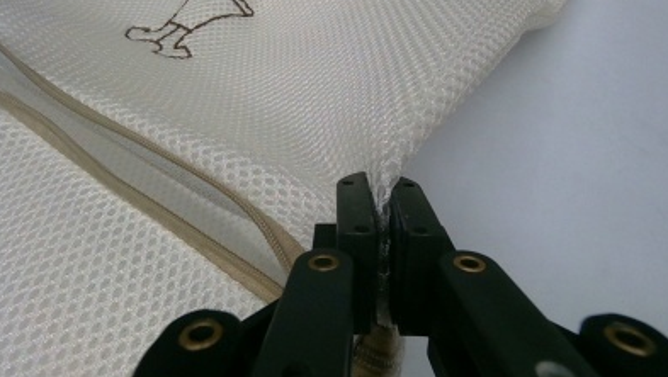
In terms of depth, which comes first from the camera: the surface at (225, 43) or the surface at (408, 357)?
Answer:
The surface at (408, 357) is nearer the lens.
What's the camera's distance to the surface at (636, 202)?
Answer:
Roughly 17.9 cm.
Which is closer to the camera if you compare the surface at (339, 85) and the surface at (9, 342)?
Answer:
Pretty sure it's the surface at (9, 342).
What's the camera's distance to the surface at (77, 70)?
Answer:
Estimated at 18.5 cm.
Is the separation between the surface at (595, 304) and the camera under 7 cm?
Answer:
Nope
